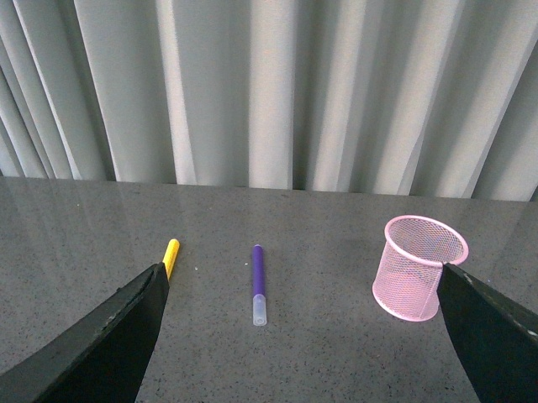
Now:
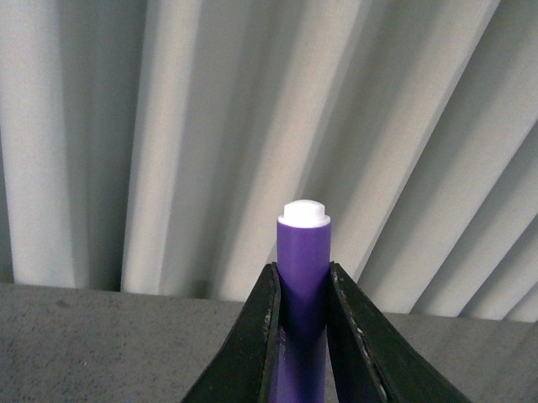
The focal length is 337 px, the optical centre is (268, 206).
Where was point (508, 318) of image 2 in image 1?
out of view
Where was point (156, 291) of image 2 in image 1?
[335, 189]
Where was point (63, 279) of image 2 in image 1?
[280, 184]
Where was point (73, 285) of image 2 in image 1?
[286, 187]
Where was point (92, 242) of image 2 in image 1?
[295, 158]
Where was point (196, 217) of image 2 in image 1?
[358, 135]
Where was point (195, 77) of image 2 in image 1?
[363, 41]
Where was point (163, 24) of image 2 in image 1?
[344, 13]
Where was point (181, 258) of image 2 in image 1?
[349, 164]
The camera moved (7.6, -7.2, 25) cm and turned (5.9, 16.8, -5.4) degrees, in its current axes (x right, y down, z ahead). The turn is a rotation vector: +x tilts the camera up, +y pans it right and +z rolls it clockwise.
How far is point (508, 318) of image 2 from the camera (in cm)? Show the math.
Same point in image 1: out of view, so can't triangulate
Depth by eye ≈ 63.5 cm
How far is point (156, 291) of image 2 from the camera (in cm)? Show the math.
Same point in image 1: (335, 189)
Lens distortion: small
Without the rotation = (335, 189) rotated by (-5.9, -16.8, 5.4) degrees = (235, 226)
Shift in x = 235 - 156 = 79 px
Pixels from centre = 235 - 268 = -33 px
Depth = (focal length × move right - pixels from centre × move ahead) / shift = (337 × 7.6 - (-33) × 25) / 79 = (2561.2 - (-825)) / 79 = 3386.2 / 79 = 42.9 cm
